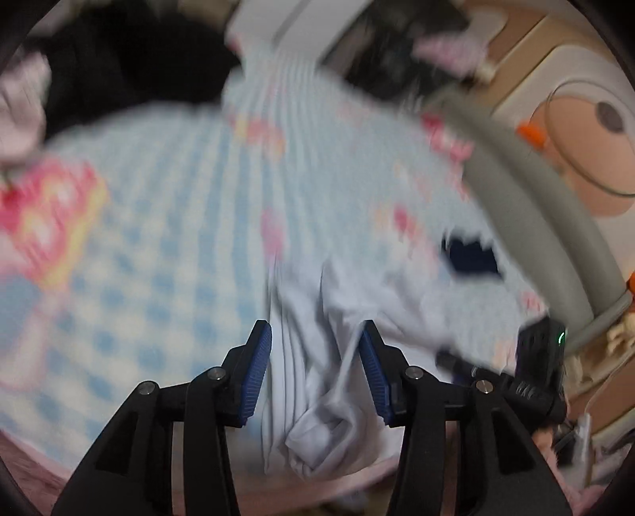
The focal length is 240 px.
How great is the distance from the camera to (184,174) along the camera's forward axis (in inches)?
8.51

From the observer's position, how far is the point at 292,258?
23.4 cm

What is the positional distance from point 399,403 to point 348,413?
2.73 inches

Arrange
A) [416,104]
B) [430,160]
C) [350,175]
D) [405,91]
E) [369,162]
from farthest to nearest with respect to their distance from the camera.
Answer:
[405,91] → [416,104] → [430,160] → [369,162] → [350,175]

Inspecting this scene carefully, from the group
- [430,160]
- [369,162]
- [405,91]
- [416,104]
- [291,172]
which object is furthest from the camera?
[405,91]

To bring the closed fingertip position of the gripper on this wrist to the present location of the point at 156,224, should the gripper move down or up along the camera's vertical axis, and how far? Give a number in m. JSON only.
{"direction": "up", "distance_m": 0.064}

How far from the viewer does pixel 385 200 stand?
47.3cm

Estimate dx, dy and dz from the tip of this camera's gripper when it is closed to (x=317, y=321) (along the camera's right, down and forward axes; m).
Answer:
(0.005, 0.009, 0.045)

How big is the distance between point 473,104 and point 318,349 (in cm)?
156.9

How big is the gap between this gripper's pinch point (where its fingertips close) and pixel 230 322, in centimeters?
6.6

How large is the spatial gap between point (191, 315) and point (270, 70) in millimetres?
925

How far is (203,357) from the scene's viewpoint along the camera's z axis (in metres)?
0.136

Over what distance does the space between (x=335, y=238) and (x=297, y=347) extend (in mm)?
159

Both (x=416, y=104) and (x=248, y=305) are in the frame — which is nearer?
(x=248, y=305)

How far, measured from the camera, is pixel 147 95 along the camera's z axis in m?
0.226

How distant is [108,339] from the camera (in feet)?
0.340

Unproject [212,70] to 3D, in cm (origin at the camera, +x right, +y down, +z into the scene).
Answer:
(-15.2, -29.4, 26.6)

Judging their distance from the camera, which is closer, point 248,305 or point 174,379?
point 174,379

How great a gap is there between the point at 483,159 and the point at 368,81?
1384mm

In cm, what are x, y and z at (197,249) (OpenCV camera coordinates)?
(-9.1, -0.9, 18.0)

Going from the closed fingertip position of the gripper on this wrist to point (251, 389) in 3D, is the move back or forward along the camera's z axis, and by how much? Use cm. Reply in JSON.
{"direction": "back", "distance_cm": 5.2}

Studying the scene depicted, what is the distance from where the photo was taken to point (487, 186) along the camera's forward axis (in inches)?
33.69

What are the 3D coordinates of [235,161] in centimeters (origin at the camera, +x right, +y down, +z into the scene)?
(-9.4, -12.3, 27.5)

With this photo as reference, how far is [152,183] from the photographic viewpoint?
0.613 feet

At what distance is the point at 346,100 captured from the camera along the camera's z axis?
887mm

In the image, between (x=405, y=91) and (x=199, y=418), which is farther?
(x=405, y=91)

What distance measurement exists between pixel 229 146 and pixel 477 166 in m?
1.145
